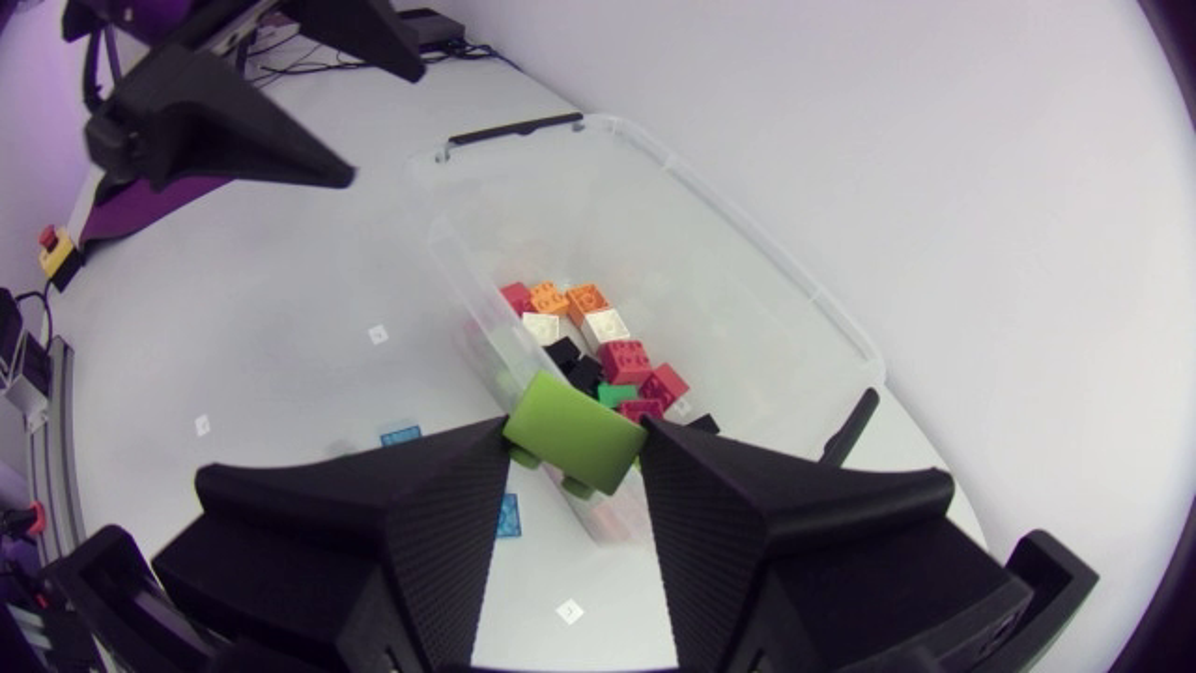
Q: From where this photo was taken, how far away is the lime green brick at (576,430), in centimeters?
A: 9.9 cm
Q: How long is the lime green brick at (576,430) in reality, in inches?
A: 1.2 in
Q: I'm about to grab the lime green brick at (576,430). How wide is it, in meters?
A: 0.019 m
